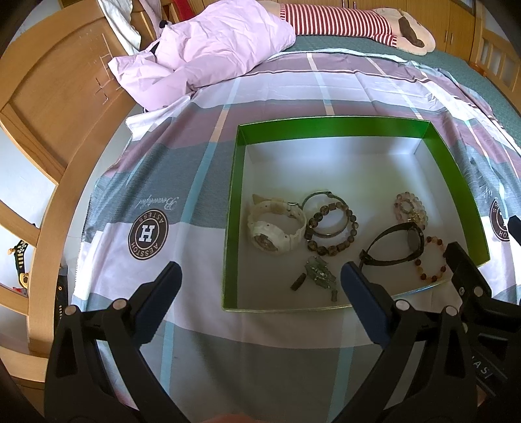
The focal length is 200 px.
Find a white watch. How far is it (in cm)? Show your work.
Pixel: (266, 237)
Endpoints: (247, 219), (304, 234)
Size in pixels = sqrt((304 - 247)^2 + (234 - 219)^2) = 59 px
True size: about 6.0 cm
Distance = focal length * true size / size in pixels = 200 * 6.0 / 59 = 20.3 cm
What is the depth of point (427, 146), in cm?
20.7
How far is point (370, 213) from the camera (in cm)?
22.0
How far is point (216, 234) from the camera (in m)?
0.244
